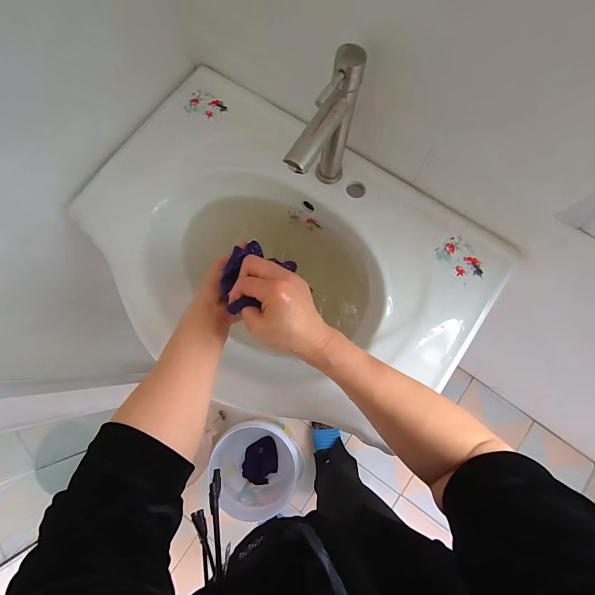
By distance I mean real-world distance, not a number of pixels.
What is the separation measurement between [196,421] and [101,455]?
79mm

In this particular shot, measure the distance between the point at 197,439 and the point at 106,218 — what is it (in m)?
0.37

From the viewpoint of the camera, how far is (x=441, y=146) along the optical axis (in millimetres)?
416

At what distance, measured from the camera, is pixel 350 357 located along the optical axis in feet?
1.00

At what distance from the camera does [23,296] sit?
58.8 centimetres

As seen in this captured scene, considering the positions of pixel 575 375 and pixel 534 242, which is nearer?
pixel 534 242

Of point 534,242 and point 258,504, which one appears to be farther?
point 258,504

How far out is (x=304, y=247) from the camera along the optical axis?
0.51 m

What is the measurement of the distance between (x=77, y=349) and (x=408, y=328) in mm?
709

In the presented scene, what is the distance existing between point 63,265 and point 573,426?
1.80 metres

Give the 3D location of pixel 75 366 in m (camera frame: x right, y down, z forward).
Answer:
(-0.501, 0.155, 0.705)

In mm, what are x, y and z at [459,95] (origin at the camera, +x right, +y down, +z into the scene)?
(197, -245, 380)

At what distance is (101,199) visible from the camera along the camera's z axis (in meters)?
0.48

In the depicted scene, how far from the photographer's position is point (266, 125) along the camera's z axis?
20.46 inches

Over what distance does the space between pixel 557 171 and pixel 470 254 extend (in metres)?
0.14

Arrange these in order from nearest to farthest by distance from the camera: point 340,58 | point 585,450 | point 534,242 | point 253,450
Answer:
point 340,58 < point 534,242 < point 253,450 < point 585,450

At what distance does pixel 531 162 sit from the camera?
35.3 cm

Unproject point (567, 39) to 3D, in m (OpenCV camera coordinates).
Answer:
(0.252, -0.241, 0.291)

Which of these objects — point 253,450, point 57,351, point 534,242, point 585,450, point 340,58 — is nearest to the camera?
point 340,58

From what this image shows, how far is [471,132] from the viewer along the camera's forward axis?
1.272ft

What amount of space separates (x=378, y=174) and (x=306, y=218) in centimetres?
13.1

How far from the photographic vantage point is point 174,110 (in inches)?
20.30

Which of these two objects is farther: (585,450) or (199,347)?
(585,450)
